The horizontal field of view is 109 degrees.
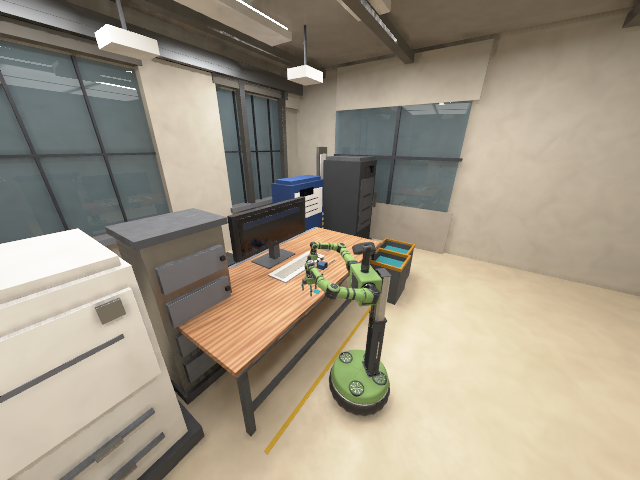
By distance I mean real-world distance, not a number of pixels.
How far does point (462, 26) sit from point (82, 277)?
540.8 centimetres

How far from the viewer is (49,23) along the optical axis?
8.111 feet

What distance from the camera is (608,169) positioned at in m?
3.54

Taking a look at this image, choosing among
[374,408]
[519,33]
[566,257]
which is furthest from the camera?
[566,257]

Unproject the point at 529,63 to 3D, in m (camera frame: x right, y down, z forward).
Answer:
(3.320, -2.797, 3.649)

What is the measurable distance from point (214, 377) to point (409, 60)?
5768 millimetres

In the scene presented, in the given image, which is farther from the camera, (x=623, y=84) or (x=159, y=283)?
(x=623, y=84)

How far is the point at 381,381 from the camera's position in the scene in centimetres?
211.2

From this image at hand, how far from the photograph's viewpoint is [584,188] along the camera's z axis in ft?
12.26

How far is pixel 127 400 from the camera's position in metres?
1.40

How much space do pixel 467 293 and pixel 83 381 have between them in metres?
4.49

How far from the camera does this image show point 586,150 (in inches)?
141.71

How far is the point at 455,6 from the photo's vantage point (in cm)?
304.4

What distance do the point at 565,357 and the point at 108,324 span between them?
14.097 feet

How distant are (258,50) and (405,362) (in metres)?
5.14

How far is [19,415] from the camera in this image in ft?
3.31

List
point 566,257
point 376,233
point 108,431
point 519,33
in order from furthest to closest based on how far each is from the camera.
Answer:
point 376,233 → point 566,257 → point 519,33 → point 108,431

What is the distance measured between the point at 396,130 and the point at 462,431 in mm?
4947

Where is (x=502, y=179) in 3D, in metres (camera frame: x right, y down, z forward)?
(3.389, -1.123, 4.275)

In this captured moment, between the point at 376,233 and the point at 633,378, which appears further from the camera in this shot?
the point at 376,233

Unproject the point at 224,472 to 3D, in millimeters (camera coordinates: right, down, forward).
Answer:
(-703, 1713, 1696)

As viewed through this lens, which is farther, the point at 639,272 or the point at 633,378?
the point at 639,272

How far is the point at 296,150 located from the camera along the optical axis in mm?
6572
